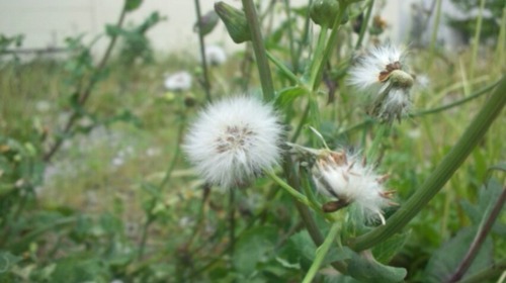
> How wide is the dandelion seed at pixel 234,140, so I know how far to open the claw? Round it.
About 3 centimetres.
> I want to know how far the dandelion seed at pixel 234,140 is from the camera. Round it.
About 35 centimetres.
